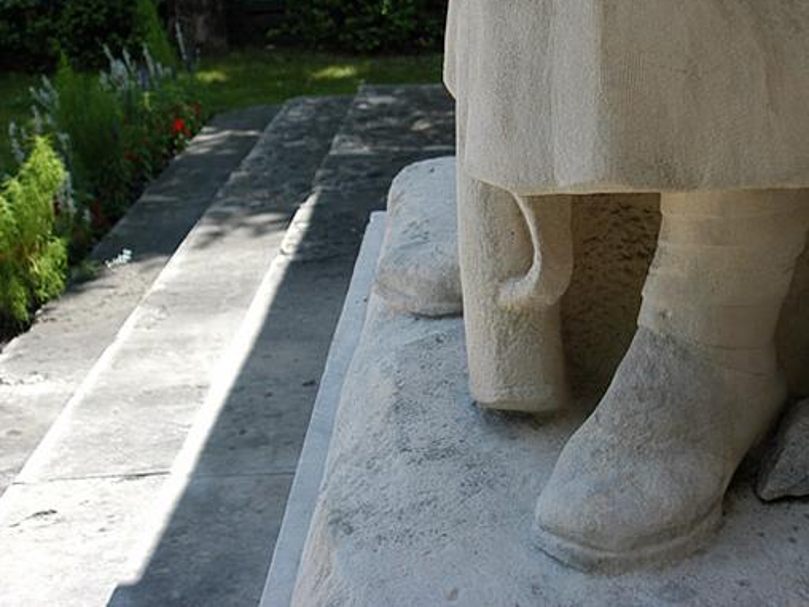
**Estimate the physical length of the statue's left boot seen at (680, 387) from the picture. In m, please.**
roughly 0.42 m

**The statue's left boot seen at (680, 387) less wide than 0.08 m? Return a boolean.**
false

